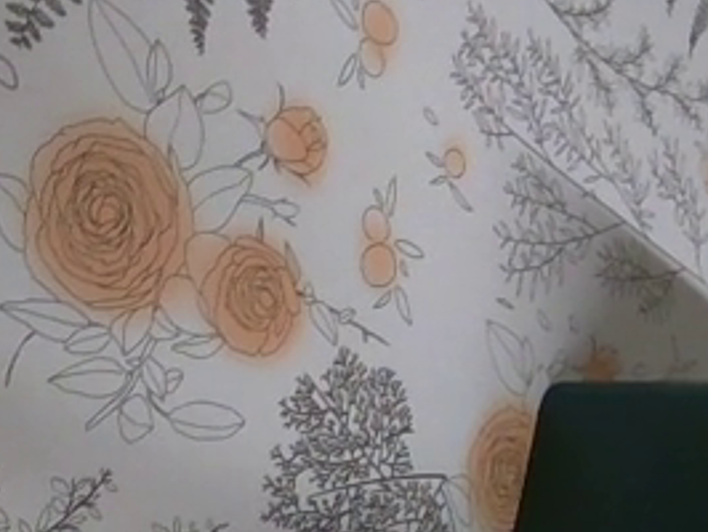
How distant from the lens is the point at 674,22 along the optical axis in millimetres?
386

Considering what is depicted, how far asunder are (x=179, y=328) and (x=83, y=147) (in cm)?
4.3

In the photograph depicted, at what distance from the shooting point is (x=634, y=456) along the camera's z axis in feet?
0.93

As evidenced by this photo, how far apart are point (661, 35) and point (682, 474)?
0.17 metres

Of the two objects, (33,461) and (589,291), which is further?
(589,291)

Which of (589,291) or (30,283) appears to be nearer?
(30,283)

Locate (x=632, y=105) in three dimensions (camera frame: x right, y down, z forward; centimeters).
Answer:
(8.7, -5.1, 36.0)

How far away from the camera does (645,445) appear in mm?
283

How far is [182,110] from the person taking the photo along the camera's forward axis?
0.734ft

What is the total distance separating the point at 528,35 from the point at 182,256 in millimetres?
147

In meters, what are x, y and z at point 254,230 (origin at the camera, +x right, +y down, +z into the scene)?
(-0.023, -0.008, 0.236)

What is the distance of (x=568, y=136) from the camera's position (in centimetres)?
33.1

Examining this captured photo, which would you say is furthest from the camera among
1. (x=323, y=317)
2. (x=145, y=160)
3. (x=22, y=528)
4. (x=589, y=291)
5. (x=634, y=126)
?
(x=634, y=126)

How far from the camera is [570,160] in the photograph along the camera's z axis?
0.33 meters

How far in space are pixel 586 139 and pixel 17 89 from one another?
0.20 metres

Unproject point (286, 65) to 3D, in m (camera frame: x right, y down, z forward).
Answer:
(-0.017, -0.046, 0.248)

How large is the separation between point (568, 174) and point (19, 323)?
192 mm

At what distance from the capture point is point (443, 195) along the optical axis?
0.29 meters

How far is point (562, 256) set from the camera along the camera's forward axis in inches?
12.81

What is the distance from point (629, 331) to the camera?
13.74 inches

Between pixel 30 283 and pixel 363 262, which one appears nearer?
pixel 30 283

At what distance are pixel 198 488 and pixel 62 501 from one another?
0.03 meters

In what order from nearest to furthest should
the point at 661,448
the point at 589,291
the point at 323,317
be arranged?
the point at 323,317 < the point at 661,448 < the point at 589,291
